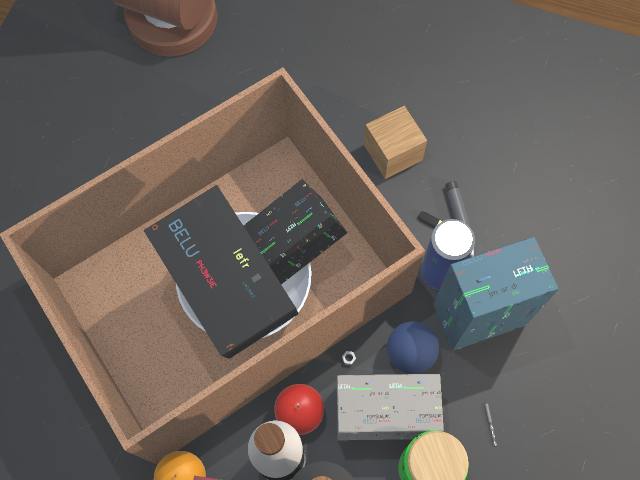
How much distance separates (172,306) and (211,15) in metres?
0.45

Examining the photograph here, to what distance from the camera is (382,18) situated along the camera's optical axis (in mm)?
1250

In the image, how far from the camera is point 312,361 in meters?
1.06

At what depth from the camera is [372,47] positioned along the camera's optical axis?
123.2 cm

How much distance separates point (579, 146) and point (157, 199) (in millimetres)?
607

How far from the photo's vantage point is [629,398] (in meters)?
1.04

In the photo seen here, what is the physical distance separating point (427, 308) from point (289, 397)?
229 mm

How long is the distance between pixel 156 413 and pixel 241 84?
19.57 inches

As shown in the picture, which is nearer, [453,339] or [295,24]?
[453,339]

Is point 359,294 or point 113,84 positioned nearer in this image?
point 359,294

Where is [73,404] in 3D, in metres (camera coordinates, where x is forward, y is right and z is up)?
(1.048, -0.320, -0.214)

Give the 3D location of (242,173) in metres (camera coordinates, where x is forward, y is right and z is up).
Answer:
(1.157, -0.111, 0.095)

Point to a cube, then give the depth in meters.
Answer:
(394,142), 1.106 meters

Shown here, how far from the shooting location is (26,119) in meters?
1.20

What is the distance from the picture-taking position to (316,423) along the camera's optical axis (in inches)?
39.21

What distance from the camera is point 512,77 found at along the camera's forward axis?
1211 mm

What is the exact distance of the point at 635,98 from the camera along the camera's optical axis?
47.08 inches

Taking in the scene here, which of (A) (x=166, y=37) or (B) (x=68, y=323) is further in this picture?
(A) (x=166, y=37)
